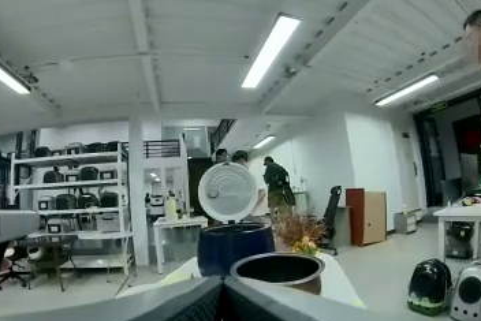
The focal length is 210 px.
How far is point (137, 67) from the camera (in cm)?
247.0
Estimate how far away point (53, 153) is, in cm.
283.4
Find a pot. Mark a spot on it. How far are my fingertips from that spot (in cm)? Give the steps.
Where the fingertips would meet: at (212, 275), depth ≈ 10.7 cm
Pot: at (224, 245), depth ≈ 61.6 cm
Ahead = object depth − fingertip depth = 61.6 − 10.7 = 50.9 cm
Right of the fingertips ≈ 0.6 cm
Down from the fingertips ≈ 15.3 cm
Total distance = √(ahead² + right² + down²) = √(50.9² + 0.6² + 15.3²) = 53.2 cm
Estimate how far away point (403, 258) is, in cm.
218.1
